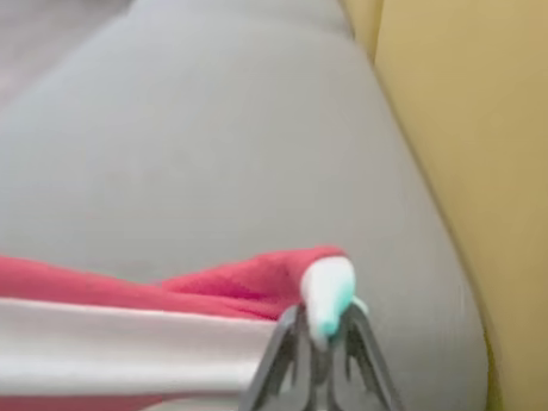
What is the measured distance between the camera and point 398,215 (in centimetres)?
60.5

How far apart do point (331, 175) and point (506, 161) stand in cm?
18.6

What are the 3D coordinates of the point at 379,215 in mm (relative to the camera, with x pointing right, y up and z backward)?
(107, -10, -596)

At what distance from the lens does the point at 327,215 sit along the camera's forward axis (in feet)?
1.880

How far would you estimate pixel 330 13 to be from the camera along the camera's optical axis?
1582 mm

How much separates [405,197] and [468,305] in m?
0.175

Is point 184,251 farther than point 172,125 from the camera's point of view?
No

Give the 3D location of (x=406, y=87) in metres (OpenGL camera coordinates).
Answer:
(0.223, 0.195, -1.000)

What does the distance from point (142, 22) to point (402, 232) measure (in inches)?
32.29

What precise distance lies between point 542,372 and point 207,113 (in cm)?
49.2

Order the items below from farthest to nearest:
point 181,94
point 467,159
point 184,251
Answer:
point 181,94, point 467,159, point 184,251

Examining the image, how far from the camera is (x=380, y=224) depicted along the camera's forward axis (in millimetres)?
583

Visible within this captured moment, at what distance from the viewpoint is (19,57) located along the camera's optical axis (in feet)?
7.052

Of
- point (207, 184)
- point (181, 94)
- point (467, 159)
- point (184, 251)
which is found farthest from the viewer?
point (181, 94)

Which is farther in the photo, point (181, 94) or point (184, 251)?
point (181, 94)

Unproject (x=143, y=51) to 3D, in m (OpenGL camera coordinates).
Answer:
(-0.205, 0.241, -0.986)

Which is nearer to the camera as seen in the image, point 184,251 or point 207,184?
point 184,251

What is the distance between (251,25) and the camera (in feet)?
4.060

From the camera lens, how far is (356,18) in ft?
5.121

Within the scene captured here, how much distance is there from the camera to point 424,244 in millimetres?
568

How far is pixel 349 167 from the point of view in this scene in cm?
68.1

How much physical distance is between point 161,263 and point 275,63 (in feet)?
2.009

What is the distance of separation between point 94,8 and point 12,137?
248.7cm
